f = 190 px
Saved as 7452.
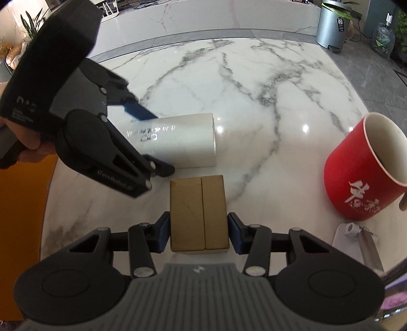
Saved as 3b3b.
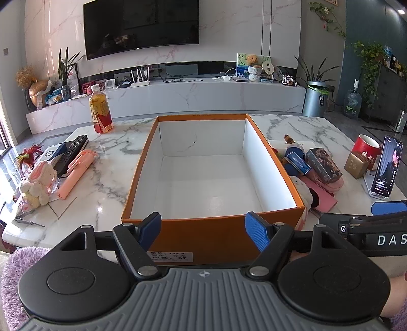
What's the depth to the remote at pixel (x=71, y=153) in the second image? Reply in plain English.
Roughly 47.1 cm from the viewpoint.
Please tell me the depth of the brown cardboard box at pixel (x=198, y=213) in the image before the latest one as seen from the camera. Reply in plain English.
It's about 12.2 cm away.
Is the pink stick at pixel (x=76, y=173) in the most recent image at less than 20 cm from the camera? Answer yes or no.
No
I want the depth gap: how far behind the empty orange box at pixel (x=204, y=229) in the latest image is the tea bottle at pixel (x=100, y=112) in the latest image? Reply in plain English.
The tea bottle at pixel (x=100, y=112) in the latest image sits 37.1 cm further back.
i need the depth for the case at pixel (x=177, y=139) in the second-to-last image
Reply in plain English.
20.7 cm.
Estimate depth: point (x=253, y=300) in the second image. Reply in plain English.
The depth is 4.5 cm.
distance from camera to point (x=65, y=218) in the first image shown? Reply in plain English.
Approximately 21.4 cm.
